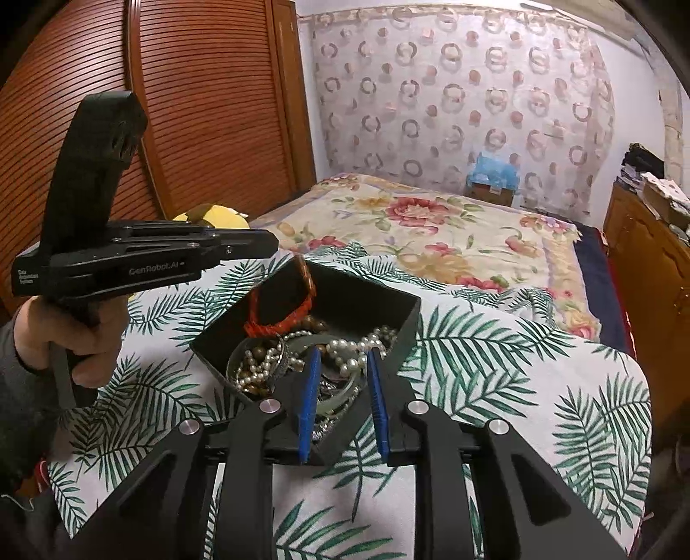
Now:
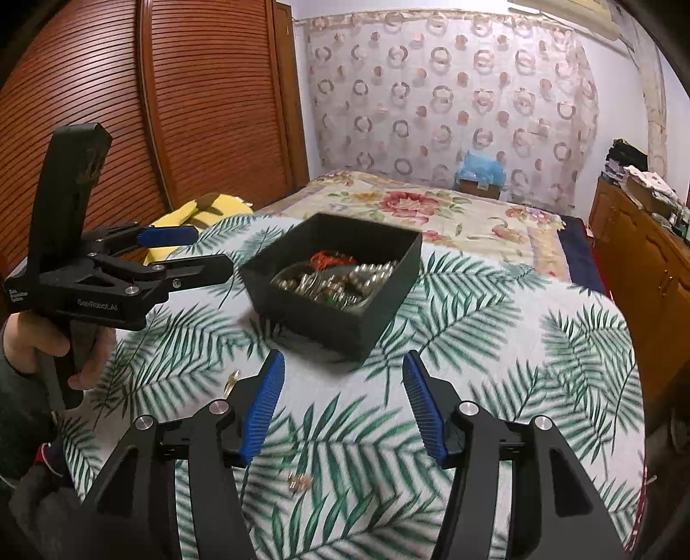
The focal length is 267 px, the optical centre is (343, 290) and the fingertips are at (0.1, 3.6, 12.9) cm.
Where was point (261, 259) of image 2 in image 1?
[213, 335]
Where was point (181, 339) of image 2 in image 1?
[148, 403]
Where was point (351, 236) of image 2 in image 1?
[335, 292]
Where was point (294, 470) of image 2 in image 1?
out of view
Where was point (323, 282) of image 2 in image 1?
[293, 357]
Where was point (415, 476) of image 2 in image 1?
out of view
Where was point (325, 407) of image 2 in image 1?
[286, 514]
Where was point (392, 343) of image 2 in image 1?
[371, 442]
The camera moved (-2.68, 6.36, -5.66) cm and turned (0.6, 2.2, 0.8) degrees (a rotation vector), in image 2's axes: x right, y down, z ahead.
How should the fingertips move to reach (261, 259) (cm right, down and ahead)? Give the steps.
Match in image 1: (213, 335)
Lens distortion: small
Without the rotation = (213, 335) rotated by (-0.6, -2.2, -0.8) degrees = (200, 341)
Parallax in y = 341 − 259 = 82 px
Pixels from centre = 341 − 290 = 51 px
Depth = (focal length × move down − pixels from centre × move ahead) ÷ parallax = (267 × 6.36 − 51 × (-5.66)) ÷ 82 = (1698.12 − (-288.66)) ÷ 82 = 1986.78 ÷ 82 = 24.2 cm
Right of the camera ≈ -7.8 cm
Down from the camera ≈ -3.0 cm
From the fingertips = (right, down, depth) − fingertips = (-7.8, -3.0, 24.2) − (0.1, 3.6, 12.9) = (-7.9, -6.6, 11.3) cm
Would closing now pinch that exact spot? no
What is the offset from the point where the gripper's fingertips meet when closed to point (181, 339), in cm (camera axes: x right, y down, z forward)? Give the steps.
Match in image 1: (148, 403)
Lens distortion: too large to triangulate
Depth ≈ 24.1 cm
Right of the camera ≈ -17.1 cm
Down from the camera ≈ 5.2 cm
From the fingertips = (right, down, depth) − fingertips = (-17.1, 5.2, 24.1) − (0.1, 3.6, 12.9) = (-17.2, 1.6, 11.2) cm
Would closing now pinch that exact spot? no
